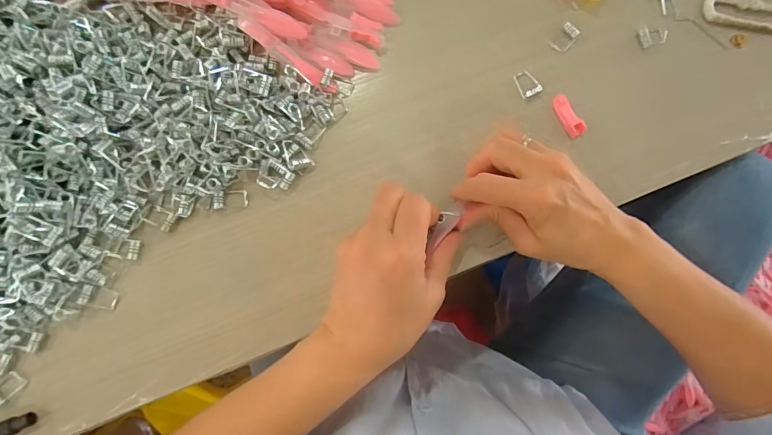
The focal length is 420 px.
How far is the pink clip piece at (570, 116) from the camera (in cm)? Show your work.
Opposite edges: (555, 96), (581, 134)
True size ≈ 3.7 cm
Size in pixels = √((581 − 555)² + (134 − 96)²) = 46 px
Depth = focal length × true size ÷ size in pixels = 420 × 3.7 ÷ 46 = 33.8 cm
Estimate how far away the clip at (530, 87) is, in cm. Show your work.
Opposite edges: (522, 71), (534, 96)
True size ≈ 2.2 cm
Size in pixels = √((534 − 522)² + (96 − 71)²) = 28 px
Depth = focal length × true size ÷ size in pixels = 420 × 2.2 ÷ 28 = 33.0 cm
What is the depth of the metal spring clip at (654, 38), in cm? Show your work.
Opposite edges: (636, 35), (667, 35)
True size ≈ 2.6 cm
Size in pixels = 667 − 636 = 31 px
Depth = focal length × true size ÷ size in pixels = 420 × 2.6 ÷ 31 = 35.2 cm
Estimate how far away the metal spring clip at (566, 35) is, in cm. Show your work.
Opposite edges: (575, 25), (554, 49)
True size ≈ 2.6 cm
Size in pixels = √((575 − 554)² + (49 − 25)²) = 32 px
Depth = focal length × true size ÷ size in pixels = 420 × 2.6 ÷ 32 = 34.1 cm
